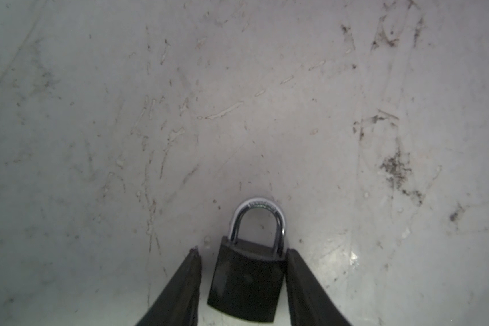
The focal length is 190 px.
What left-right shift would put the TCP in line with the silver shackle? 0.008 metres to the right
What left-right shift would put the TCP in line with the black padlock? 0.003 metres to the right
What's the along-axis gap between the gripper tips and the silver shackle? about 0.015 metres
